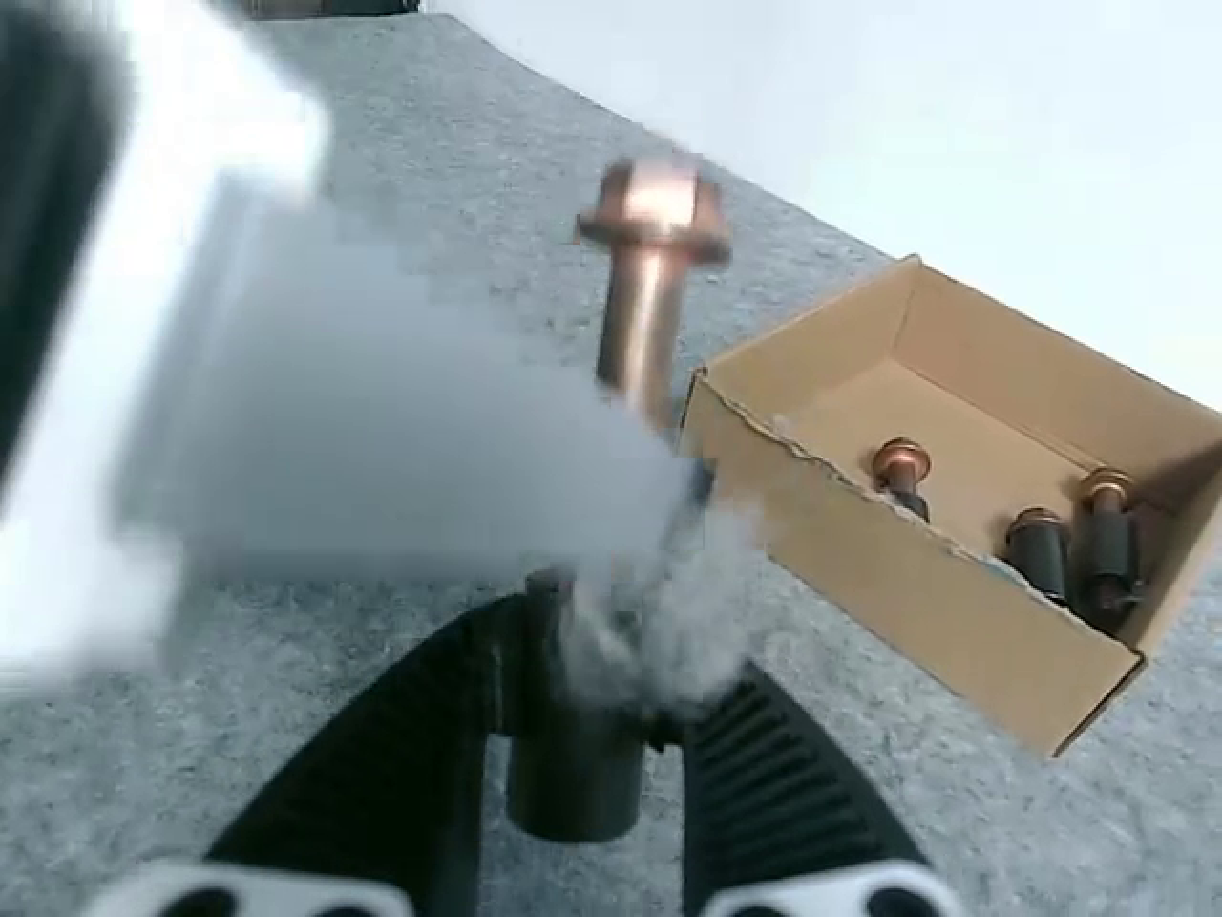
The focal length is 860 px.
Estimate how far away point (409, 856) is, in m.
0.080
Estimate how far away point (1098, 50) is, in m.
0.388
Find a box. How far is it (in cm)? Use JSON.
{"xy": [1016, 409], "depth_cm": 36.7}
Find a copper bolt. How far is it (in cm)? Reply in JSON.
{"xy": [659, 220], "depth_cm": 10.6}
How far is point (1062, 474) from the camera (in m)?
0.352
